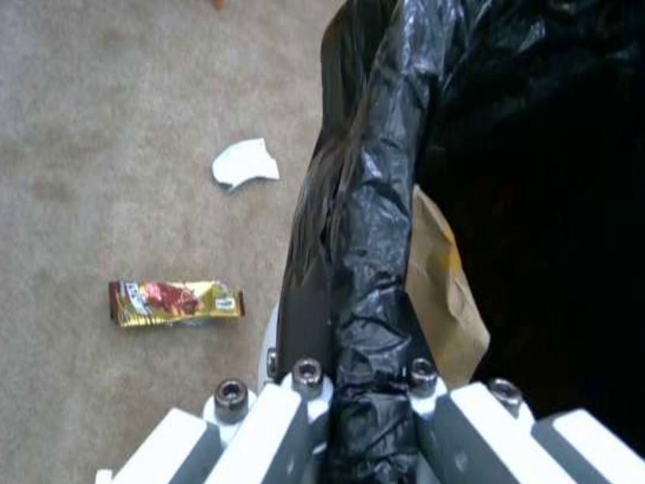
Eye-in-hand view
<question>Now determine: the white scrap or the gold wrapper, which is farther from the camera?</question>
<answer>white scrap</answer>
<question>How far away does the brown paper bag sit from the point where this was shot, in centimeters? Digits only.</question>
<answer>19.9</answer>
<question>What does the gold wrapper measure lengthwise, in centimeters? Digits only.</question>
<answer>19.5</answer>
